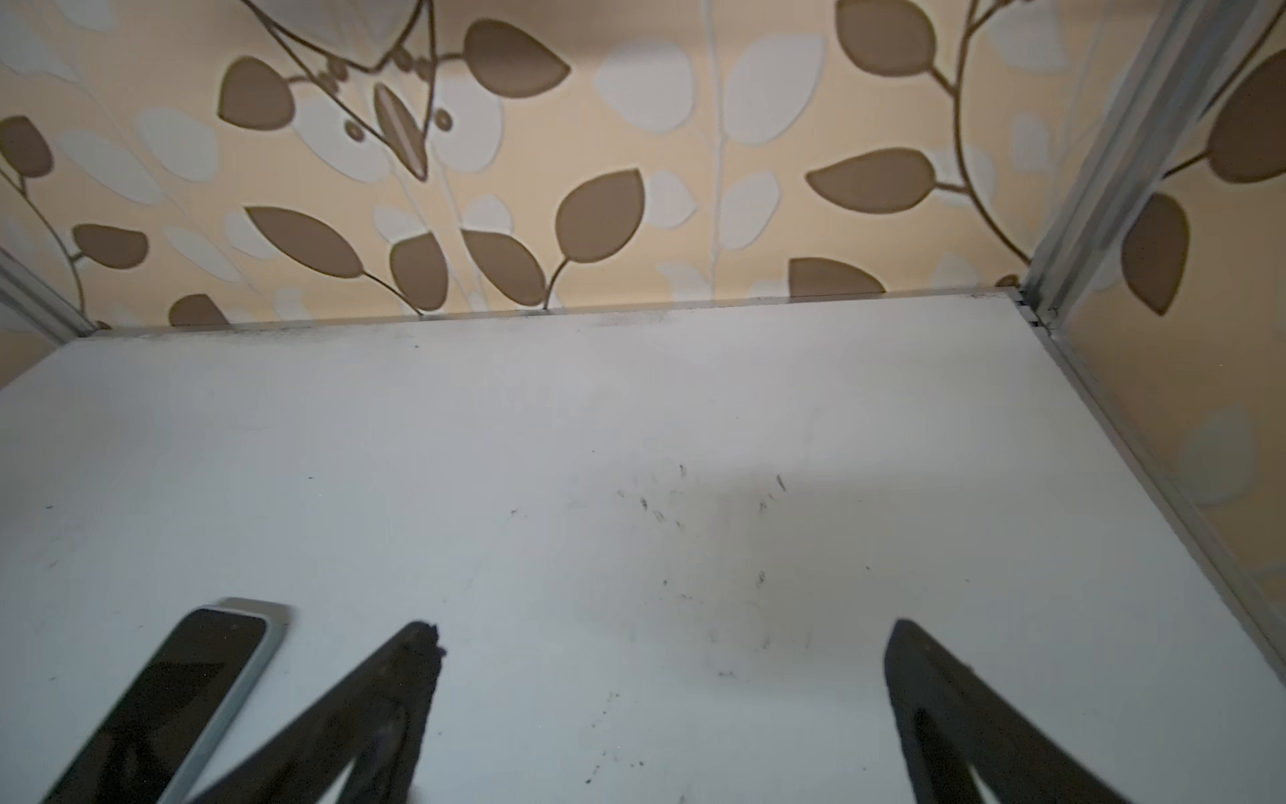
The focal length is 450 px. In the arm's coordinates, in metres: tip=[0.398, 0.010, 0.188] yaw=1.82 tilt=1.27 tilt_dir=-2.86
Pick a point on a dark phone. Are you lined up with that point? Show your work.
Dark phone: pixel (131, 758)
Where the gripper would land if lowered straight down: (692, 783)
Error right in the picture ≈ -0.305 m
Error up in the picture ≈ 0.018 m
Picture right, in the arm's axes = (cos(yaw), sin(yaw)) = (cos(1.82), sin(1.82)) = (-0.247, 0.969)
Picture up, in the arm's axes = (-sin(yaw), cos(yaw)) = (-0.969, -0.247)
Move = error right × picture right + error up × picture up = -0.305 × (-0.247, 0.969) + 0.018 × (-0.969, -0.247) = (0.058, -0.300) m
Target = tip + move = (0.398, 0.010) + (0.058, -0.300) = (0.456, -0.290) m
Length of the move = √(0.058² + (-0.300)²) = 0.306 m
Lined up (within 0.02 m)? 0.306 ≥ 0.02, so no
